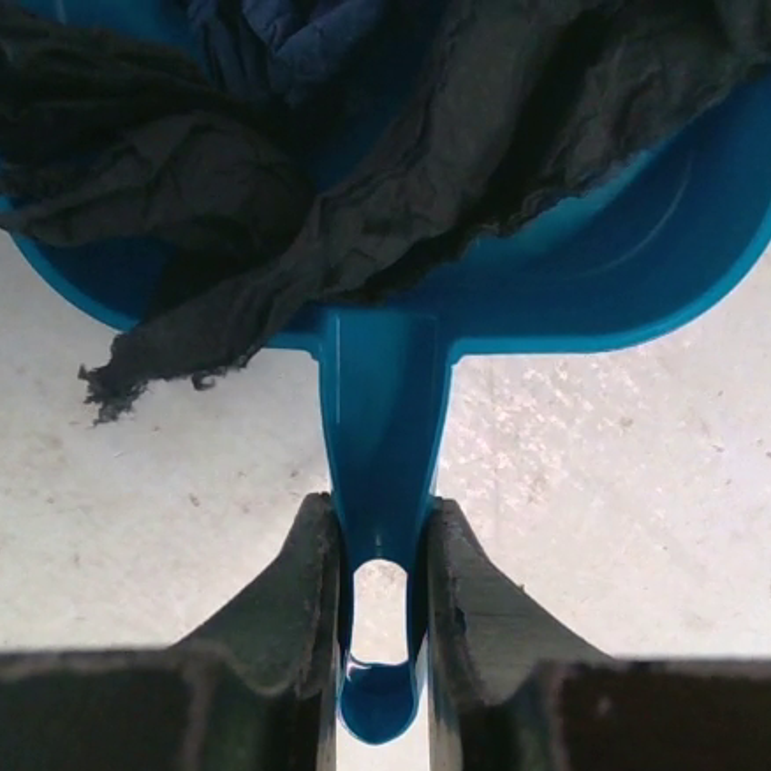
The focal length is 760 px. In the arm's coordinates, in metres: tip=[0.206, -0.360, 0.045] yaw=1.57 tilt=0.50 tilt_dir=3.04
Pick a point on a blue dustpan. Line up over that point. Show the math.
Blue dustpan: pixel (636, 254)
Spot straight below the gripper: (390, 444)
Error right in the picture ≈ 0.039 m
Error up in the picture ≈ 0.052 m
Picture right, in the arm's axes = (cos(yaw), sin(yaw)) = (cos(1.57), sin(1.57)) = (0.001, 1.000)
Picture up, in the arm's axes = (-sin(yaw), cos(yaw)) = (-1.000, 0.001)
Move = error right * picture right + error up * picture up = 0.039 * (0.001, 1.000) + 0.052 * (-1.000, 0.001) = (-0.052, 0.039) m
Target = tip + move = (0.206, -0.360) + (-0.052, 0.039) = (0.154, -0.321) m
Length of the move = sqrt((-0.052)^2 + 0.039^2) = 0.065 m
Lined up to begin with (within 0.02 m)? 0.065 >= 0.02, so no
